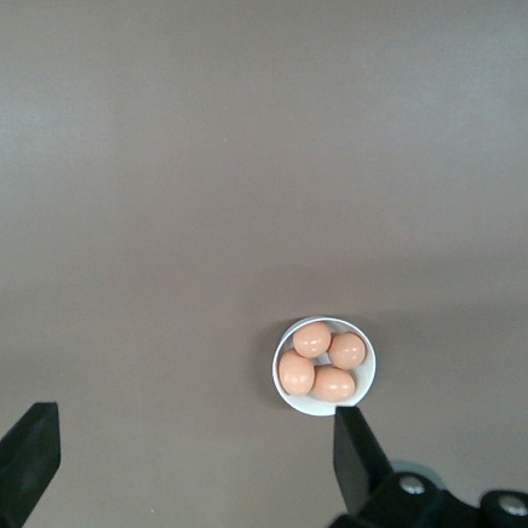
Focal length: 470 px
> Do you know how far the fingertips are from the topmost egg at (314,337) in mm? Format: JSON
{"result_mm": 379}
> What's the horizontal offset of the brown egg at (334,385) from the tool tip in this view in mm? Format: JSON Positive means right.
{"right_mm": 131}
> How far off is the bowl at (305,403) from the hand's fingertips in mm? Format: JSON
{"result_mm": 410}
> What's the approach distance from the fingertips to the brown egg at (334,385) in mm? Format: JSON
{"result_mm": 351}
